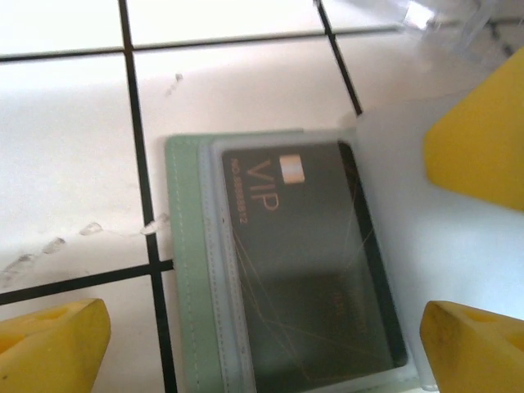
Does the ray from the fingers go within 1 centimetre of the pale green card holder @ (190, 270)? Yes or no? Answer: no
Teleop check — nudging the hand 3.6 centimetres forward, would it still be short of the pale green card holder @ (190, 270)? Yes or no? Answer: no
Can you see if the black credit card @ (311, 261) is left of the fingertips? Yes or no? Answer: no
